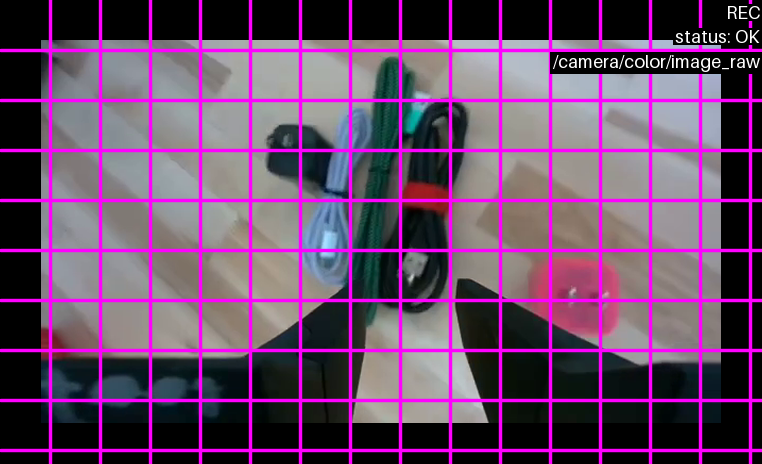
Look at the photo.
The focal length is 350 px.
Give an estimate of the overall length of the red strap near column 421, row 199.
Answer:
1.1 inches
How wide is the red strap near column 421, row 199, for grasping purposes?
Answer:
0.6 inches
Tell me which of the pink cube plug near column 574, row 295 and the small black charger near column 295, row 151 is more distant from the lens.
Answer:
the small black charger
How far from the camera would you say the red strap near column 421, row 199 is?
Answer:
7.6 inches
